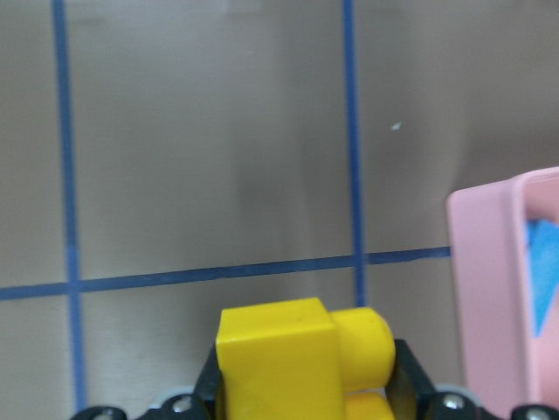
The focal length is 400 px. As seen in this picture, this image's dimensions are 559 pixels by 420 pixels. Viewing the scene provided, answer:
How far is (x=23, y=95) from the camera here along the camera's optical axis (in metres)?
0.323

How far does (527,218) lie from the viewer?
0.380m

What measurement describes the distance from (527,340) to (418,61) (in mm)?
245

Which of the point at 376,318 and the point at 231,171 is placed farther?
the point at 231,171

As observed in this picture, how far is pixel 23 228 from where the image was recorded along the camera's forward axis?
32.4 centimetres

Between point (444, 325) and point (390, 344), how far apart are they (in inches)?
10.55

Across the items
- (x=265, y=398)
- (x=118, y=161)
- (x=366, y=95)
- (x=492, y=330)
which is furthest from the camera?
(x=366, y=95)

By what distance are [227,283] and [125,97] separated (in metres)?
0.176

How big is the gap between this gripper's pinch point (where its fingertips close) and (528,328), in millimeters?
186

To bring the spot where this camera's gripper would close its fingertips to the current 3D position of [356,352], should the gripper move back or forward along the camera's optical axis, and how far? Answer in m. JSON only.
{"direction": "back", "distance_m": 0.029}

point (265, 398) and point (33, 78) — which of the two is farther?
point (33, 78)

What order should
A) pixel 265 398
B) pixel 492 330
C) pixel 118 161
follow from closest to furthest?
pixel 265 398, pixel 492 330, pixel 118 161

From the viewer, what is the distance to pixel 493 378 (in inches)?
12.18

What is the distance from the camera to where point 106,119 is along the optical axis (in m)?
0.331

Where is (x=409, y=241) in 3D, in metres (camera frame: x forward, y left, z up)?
(0.367, -0.115, -0.027)

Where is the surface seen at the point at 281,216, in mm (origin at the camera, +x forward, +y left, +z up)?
(352, 0, -4)

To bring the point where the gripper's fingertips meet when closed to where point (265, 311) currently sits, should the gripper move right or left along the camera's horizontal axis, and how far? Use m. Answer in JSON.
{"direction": "left", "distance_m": 0.018}

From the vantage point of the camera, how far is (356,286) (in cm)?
36.1

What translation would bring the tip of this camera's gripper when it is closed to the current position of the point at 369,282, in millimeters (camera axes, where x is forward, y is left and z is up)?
(203, -66, -6)

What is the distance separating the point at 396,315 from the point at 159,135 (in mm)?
261

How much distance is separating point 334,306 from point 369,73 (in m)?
0.209

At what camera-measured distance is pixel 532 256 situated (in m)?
0.343

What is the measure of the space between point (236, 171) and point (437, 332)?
233 mm

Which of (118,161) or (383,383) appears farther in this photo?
(118,161)

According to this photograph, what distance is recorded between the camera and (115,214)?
333 millimetres

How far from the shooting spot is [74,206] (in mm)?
329

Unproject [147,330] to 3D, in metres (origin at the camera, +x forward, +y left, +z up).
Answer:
(0.338, 0.112, -0.099)
